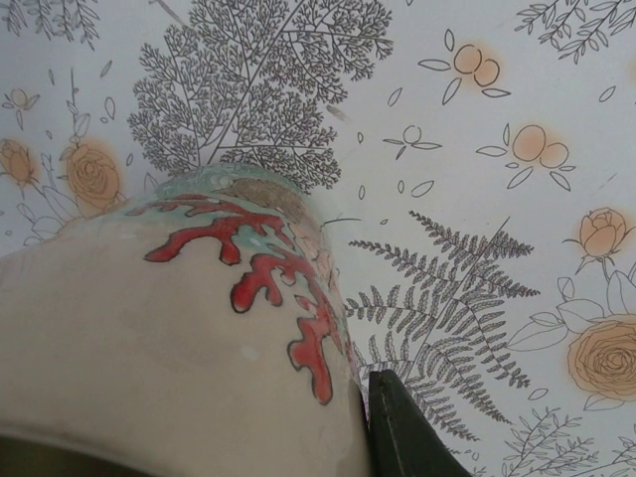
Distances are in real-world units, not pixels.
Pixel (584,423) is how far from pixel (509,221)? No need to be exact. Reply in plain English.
Pixel (509,221) and pixel (584,423) sit about 10 centimeters from each other.
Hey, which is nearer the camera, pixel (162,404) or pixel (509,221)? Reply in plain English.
Between pixel (162,404) and pixel (509,221), the lens is nearest to pixel (162,404).
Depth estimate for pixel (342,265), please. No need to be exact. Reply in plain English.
Pixel (342,265) lies at roughly 18 centimeters from the camera.
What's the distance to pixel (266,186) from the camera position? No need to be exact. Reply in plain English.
The depth at pixel (266,186) is 15 centimeters.
